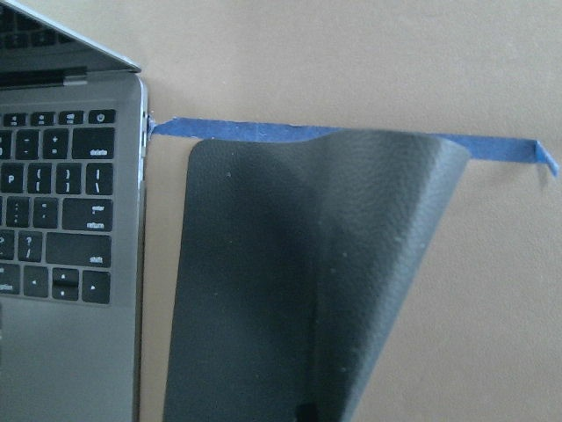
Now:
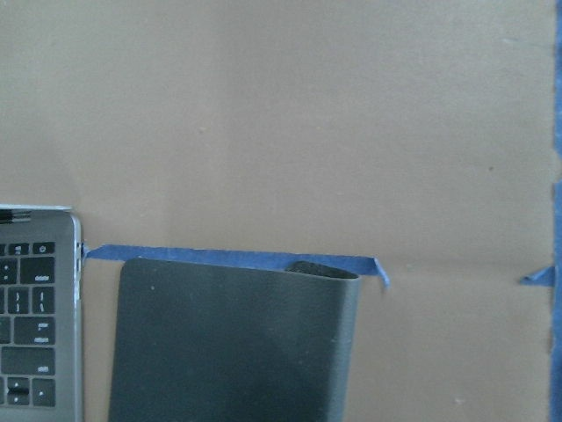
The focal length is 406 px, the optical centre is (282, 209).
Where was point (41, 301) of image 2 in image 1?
[97, 181]
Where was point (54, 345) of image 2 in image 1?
[110, 233]
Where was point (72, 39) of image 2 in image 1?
out of view
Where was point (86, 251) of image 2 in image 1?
[152, 126]
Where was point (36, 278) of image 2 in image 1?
[91, 152]
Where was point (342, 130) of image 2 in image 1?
out of view
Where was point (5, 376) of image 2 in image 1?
[50, 266]
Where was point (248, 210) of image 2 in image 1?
[366, 77]
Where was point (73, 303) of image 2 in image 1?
[136, 183]
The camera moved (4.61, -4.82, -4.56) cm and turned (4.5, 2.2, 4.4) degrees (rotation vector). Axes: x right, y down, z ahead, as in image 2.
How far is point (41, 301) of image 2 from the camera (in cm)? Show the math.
Same point in image 1: (97, 181)
Lens distortion: small
Corrected for the turn = (97, 181) rotated by (-4.5, -2.2, -4.4) degrees = (78, 228)
Disparity in y = 228 − 301 = -73 px
Pixels from centre = 228 − 209 = 19 px
Depth = (focal length × move down − pixels from centre × move ahead) ÷ disparity = (406 × (-4.82) − 19 × (-4.56)) ÷ (-73) = (-1956.92 − (-86.64)) ÷ (-73) = -1870.28 ÷ (-73) = 25.6 cm
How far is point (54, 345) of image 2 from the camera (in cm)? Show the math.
Same point in image 1: (110, 233)
Lens distortion: small
Corrected for the turn = (110, 233) rotated by (-4.5, -2.2, -4.4) degrees = (93, 280)
Disparity in y = 280 − 345 = -65 px
Pixels from centre = 280 − 209 = 71 px
Depth = (focal length × move down − pixels from centre × move ahead) ÷ disparity = (406 × (-4.82) − 71 × (-4.56)) ÷ (-65) = (-1956.92 − (-323.76)) ÷ (-65) = -1633.16 ÷ (-65) = 25.1 cm
